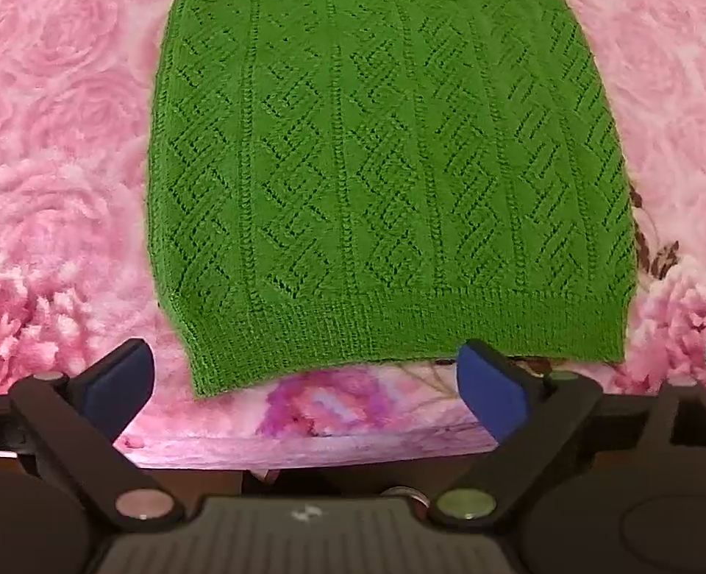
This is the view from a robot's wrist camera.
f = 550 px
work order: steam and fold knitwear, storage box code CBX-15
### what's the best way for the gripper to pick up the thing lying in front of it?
pinch the ribbed edge gently and lift it slowly so the yarn doesn't snag or stretch.

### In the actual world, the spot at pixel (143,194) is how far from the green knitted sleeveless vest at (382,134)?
About 19 centimeters

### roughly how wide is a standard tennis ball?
a tennis ball is about 6.7 cm across.

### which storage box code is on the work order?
CBX-15

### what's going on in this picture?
a green knitted garment is lying flat on a pink floral cloth, with a dark two-fingered gripper with blue tips in front of it.

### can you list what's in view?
green knitwear, pink floral cloth, gripper with blue tips

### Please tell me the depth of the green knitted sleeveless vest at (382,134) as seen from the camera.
About 42 centimeters

